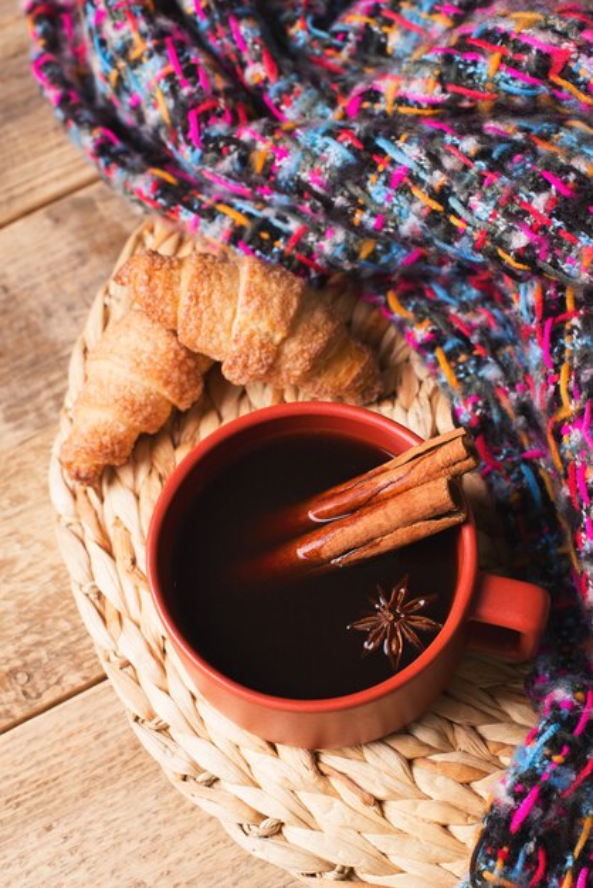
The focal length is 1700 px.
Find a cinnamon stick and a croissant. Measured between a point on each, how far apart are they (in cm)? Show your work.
Cinnamon stick: pixel (369, 511), depth: about 51.8 cm
Croissant: pixel (253, 322), depth: about 54.0 cm
Gap across the image: about 6.9 cm
Depth gap = 54.0 - 51.8 = 2.2 cm
Distance = sqrt(gap across the image^2 + depth gap^2) = sqrt(6.9^2 + 2.2^2) = 7.2 cm
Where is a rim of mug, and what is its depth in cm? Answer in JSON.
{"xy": [317, 702], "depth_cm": 47.9}
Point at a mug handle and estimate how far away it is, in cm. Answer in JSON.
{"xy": [507, 617], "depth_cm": 48.6}
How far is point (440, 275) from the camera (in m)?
0.56
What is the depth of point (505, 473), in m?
0.55
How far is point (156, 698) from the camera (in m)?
0.54
